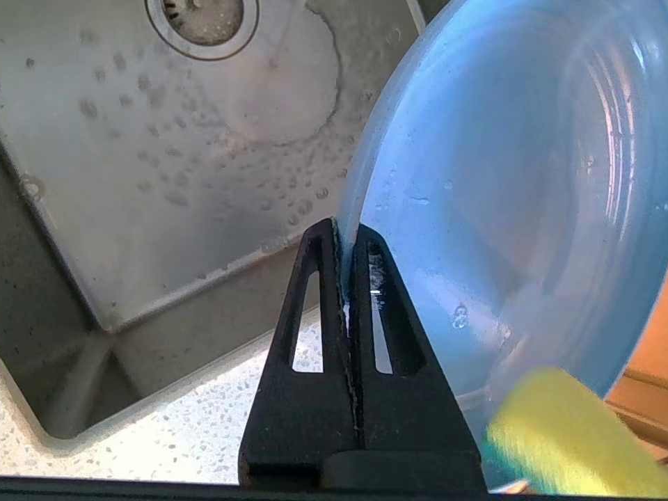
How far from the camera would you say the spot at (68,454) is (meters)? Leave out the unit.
0.24
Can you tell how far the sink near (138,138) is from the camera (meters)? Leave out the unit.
0.44
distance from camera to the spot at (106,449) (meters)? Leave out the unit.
0.25
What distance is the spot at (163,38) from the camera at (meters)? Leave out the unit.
0.45
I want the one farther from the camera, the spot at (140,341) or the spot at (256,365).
spot at (140,341)
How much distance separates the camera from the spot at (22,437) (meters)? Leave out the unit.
0.24
